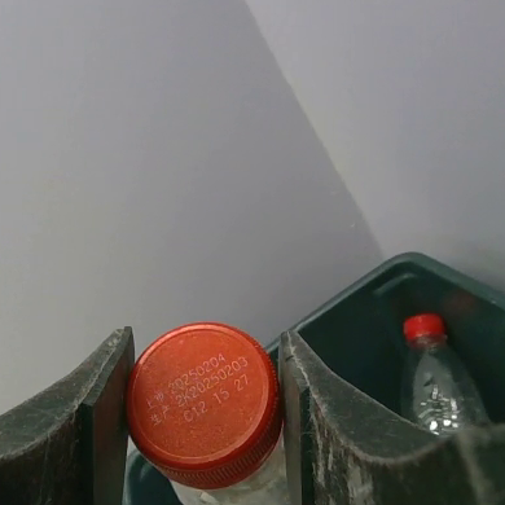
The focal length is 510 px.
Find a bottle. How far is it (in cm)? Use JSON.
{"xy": [440, 396], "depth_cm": 39.8}
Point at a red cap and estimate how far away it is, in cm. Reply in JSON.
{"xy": [201, 396], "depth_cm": 11.9}
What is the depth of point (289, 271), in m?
0.538
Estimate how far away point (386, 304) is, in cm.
44.8
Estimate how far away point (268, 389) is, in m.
0.117
